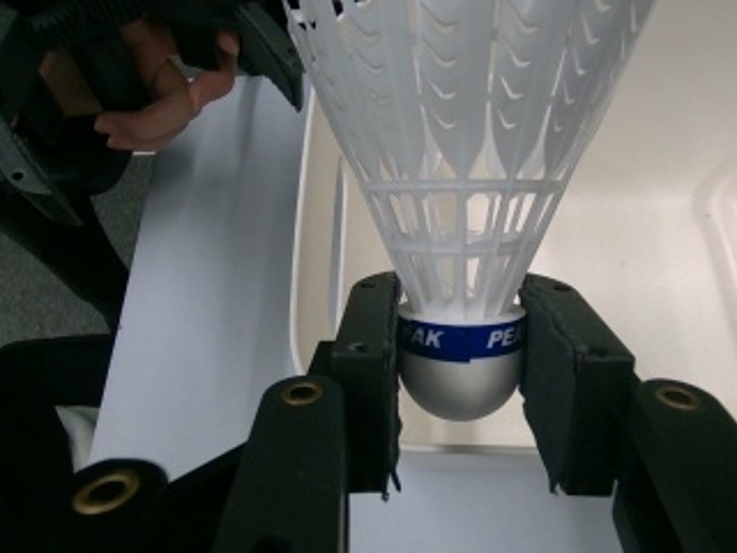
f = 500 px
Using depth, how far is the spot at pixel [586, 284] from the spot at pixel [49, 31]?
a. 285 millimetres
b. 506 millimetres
a. 285 millimetres
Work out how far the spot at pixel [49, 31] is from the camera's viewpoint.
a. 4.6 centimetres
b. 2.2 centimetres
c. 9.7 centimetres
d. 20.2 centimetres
d. 20.2 centimetres
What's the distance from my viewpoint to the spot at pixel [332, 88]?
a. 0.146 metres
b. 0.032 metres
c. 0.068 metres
c. 0.068 metres
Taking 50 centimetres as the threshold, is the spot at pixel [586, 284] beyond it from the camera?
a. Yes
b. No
b. No
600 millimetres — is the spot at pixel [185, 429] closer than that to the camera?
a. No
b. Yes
b. Yes
